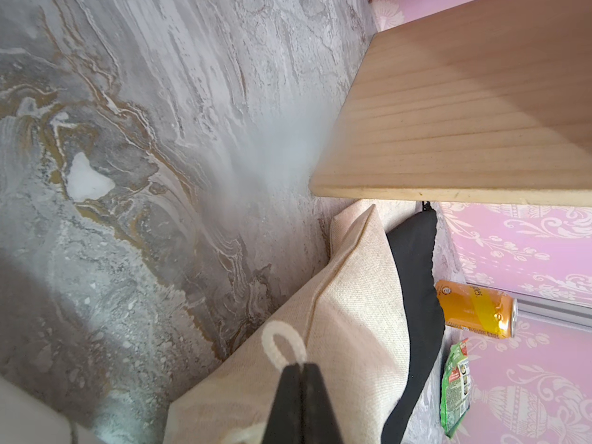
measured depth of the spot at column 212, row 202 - 0.20 meters
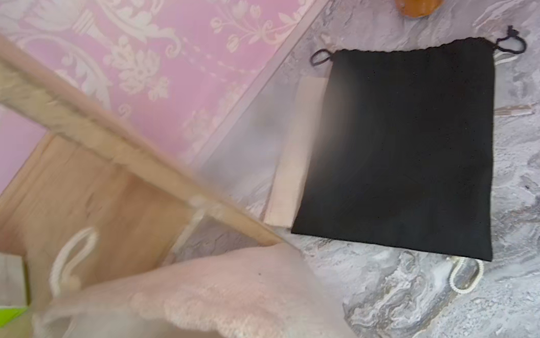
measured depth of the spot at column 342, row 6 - 0.54 meters
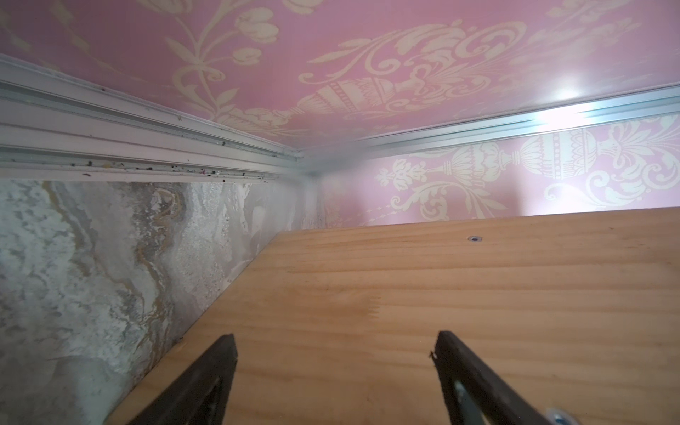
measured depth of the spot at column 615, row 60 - 0.22 meters
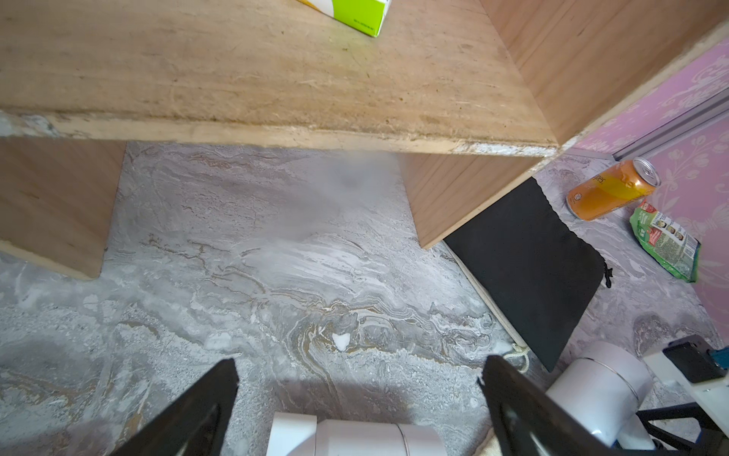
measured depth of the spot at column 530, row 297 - 0.36 meters
